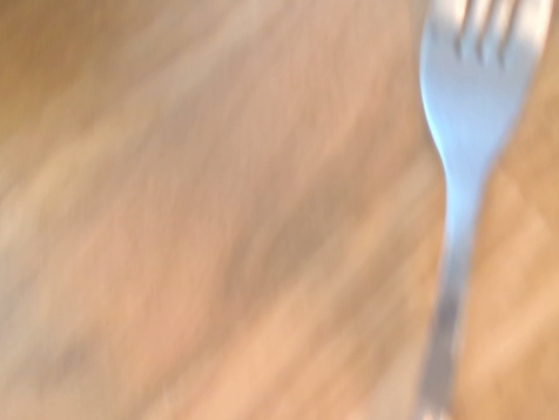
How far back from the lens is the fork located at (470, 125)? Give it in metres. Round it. 0.17 metres
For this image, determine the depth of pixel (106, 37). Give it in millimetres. 172 millimetres
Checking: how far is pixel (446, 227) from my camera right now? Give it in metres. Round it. 0.17 metres
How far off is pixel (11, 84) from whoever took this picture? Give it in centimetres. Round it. 17 centimetres
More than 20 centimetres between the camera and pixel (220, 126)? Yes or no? no
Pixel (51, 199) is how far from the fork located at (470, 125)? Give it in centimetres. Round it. 10 centimetres
